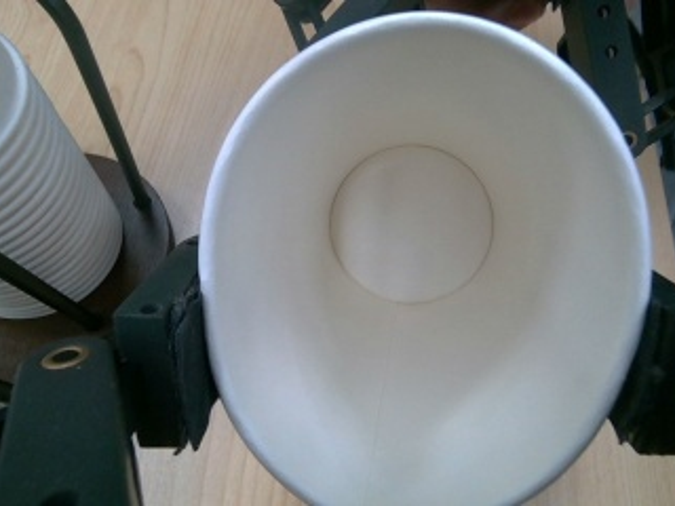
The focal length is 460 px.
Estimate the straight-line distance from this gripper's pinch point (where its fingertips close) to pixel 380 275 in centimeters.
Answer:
1.0

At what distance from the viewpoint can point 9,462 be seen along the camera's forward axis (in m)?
0.047

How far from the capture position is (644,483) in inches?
8.32

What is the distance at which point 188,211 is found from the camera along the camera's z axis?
0.246 m

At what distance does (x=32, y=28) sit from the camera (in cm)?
29.0

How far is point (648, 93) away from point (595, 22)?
0.028m

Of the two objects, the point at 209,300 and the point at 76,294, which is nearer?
the point at 209,300

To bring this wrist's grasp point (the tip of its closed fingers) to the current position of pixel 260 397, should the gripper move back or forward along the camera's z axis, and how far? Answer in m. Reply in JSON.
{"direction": "back", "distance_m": 0.034}

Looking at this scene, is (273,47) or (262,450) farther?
(273,47)

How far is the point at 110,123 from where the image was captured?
176 millimetres

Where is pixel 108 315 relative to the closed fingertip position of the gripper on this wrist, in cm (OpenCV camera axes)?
(-11.5, 2.2, 9.4)

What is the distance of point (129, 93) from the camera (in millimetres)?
275

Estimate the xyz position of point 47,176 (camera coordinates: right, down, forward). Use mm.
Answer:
(-98, -26, 154)

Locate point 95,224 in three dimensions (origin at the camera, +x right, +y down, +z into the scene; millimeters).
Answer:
(-102, -12, 192)

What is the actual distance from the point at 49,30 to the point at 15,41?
0.067 ft

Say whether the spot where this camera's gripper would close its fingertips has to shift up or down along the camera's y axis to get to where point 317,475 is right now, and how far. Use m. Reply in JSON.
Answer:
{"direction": "down", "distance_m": 0.030}

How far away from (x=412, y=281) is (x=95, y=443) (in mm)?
86

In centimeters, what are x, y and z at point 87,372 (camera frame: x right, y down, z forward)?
(-3.3, 1.6, 6.0)

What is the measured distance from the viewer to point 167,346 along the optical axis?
66mm

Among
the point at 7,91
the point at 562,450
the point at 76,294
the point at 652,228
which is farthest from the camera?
the point at 652,228

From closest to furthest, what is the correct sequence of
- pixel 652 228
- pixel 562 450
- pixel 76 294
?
pixel 562 450 → pixel 76 294 → pixel 652 228

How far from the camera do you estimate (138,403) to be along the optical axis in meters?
0.070

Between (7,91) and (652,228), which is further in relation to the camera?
(652,228)

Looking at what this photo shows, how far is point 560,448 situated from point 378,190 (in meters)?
0.068

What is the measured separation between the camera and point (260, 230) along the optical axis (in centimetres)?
8.6

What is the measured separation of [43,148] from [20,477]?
13.5 cm
